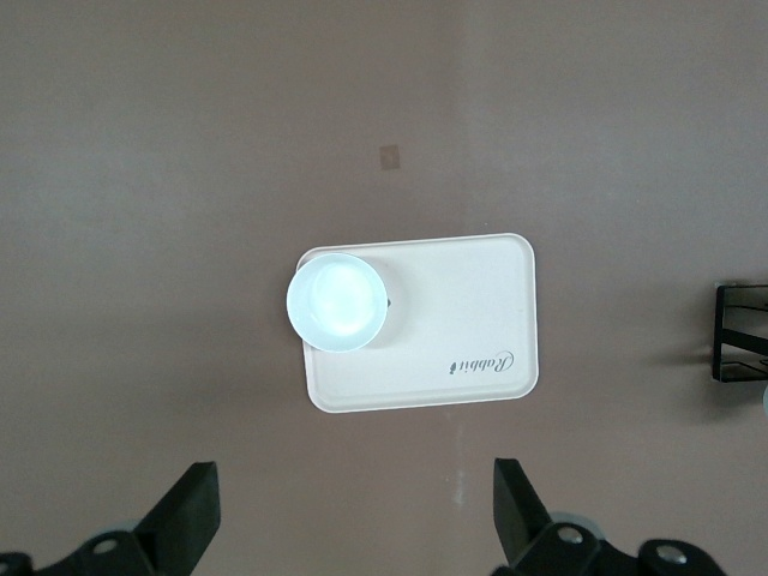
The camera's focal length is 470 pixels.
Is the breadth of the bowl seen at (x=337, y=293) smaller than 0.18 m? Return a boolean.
true
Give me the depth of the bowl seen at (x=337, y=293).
It's 23.2 in away.
